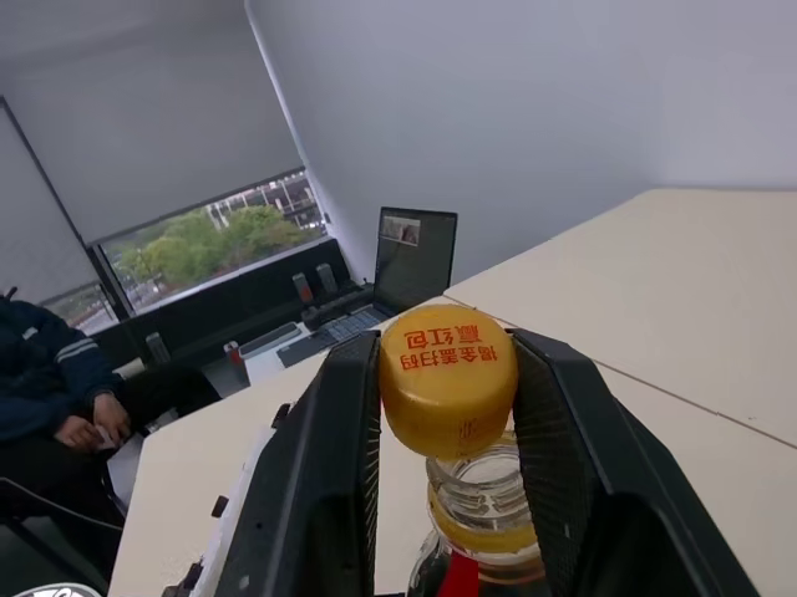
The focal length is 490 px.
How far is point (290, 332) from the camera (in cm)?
105.4
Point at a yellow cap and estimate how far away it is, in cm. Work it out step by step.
Pixel: (446, 357)
Endpoints: (448, 305), (448, 458)
Apparent size = 458 - 305 = 153 px
True size ≈ 2.9 cm
Depth = focal length · true size / apparent size = 490 · 2.9 / 153 = 9.3 cm
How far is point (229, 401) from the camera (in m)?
0.565
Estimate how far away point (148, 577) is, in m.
0.339
